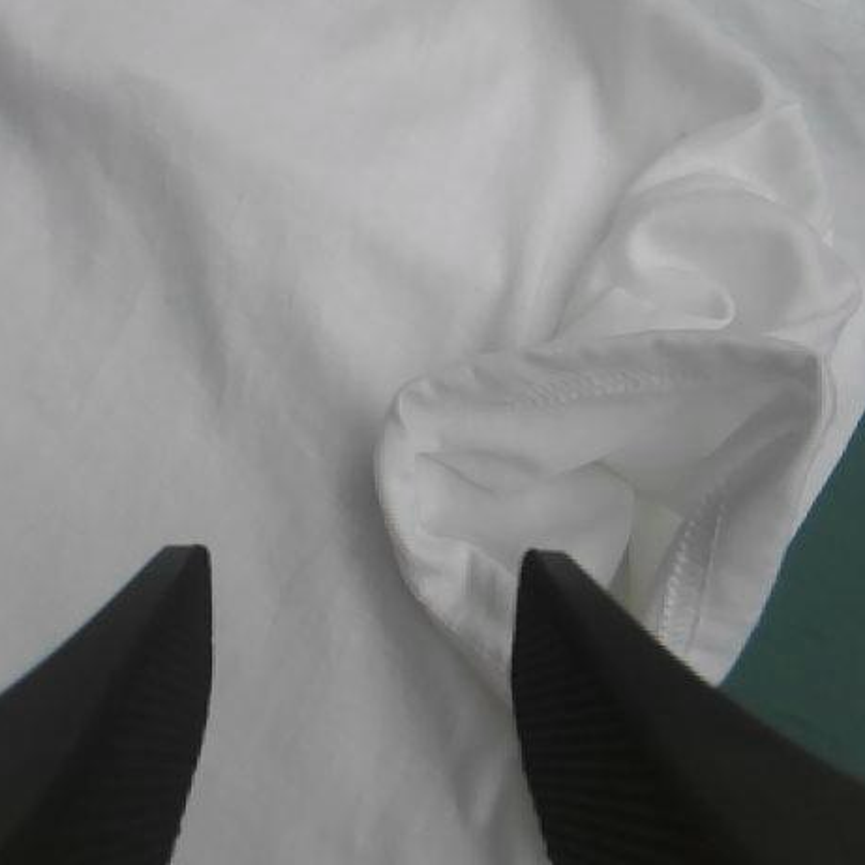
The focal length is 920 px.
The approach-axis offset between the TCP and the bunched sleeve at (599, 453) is 4.0 inches.
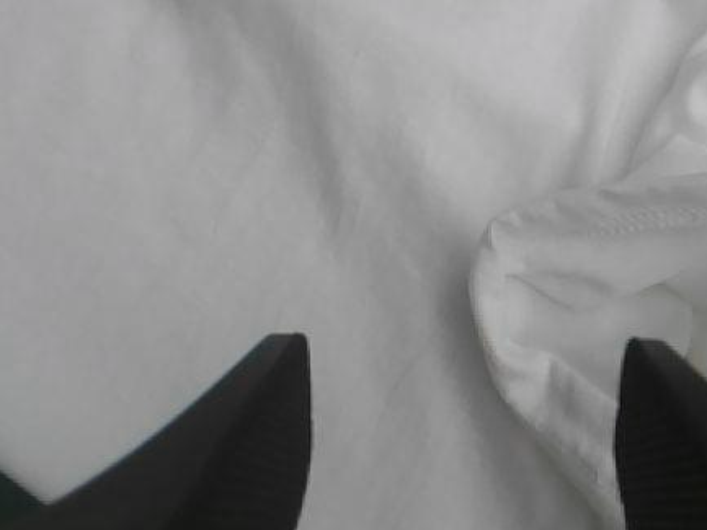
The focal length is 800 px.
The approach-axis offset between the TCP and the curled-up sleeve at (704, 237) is 3.9 inches.
